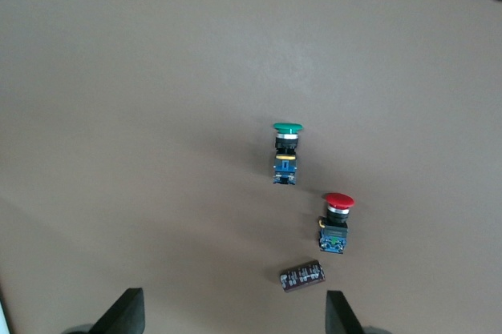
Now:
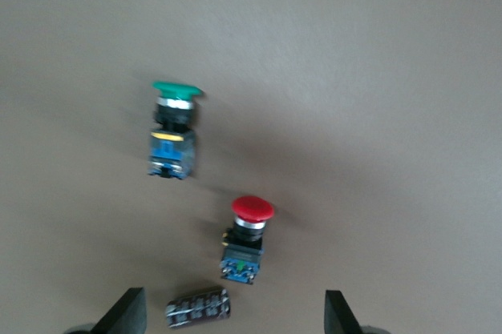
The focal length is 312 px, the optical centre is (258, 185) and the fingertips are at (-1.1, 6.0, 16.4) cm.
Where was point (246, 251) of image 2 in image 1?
[338, 230]
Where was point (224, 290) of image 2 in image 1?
[320, 262]
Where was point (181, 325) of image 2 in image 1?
[293, 288]
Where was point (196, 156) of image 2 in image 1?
[298, 169]
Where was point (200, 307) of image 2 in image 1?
[305, 274]
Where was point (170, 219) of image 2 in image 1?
[280, 213]
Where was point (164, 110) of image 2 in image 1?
[282, 141]
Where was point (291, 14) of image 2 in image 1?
[357, 73]
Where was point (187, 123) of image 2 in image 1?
[294, 148]
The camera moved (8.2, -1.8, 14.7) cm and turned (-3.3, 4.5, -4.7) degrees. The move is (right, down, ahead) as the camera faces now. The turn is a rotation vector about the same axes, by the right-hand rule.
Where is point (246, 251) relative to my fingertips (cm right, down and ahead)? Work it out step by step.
In image 1: (338, 230)
Lens distortion: small
Without the rotation = (338, 230) rotated by (3.3, -4.5, 4.7) degrees = (309, 216)
Disparity in x = 309 - 246 = 63 px
Pixels from centre = 309 - 258 = 51 px
Depth = (focal length * move right - pixels from centre * move ahead) / disparity = (312 * 8.2 - 51 * 14.7) / 63 = (2558.4 - 749.7) / 63 = 1808.7 / 63 = 28.7 cm
Right of the camera = (x - centre x) * depth / focal length = (246 - 258) * 28.7 / 312 = -1.1 cm
Down from the camera = (y - centre y) * depth / focal length = (251 - 185) * 28.7 / 312 = 6.1 cm
From the fingertips = (right, down, depth) - fingertips = (-1.1, 6.1, 28.7) - (-1.1, 6.0, 16.4) = (0.0, 0.1, 12.3) cm
Between the fingers? no
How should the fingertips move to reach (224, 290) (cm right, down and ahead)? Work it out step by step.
In image 1: (320, 262)
Lens distortion: small
Without the rotation = (320, 262) rotated by (3.3, -4.5, 4.7) degrees = (289, 246)
Disparity in x = 289 - 224 = 65 px
Pixels from centre = 289 - 258 = 31 px
Depth = (focal length * move right - pixels from centre * move ahead) / disparity = (312 * 8.2 - 31 * 14.7) / 65 = (2558.4 - 455.7) / 65 = 2102.7 / 65 = 32.3 cm
Right of the camera = (x - centre x) * depth / focal length = (224 - 258) * 32.3 / 312 = -3.5 cm
Down from the camera = (y - centre y) * depth / focal length = (290 - 185) * 32.3 / 312 = 10.9 cm
From the fingertips = (right, down, depth) - fingertips = (-3.5, 10.9, 32.3) - (-1.1, 6.0, 16.4) = (-2.4, 4.9, 15.9) cm
Between the fingers? no
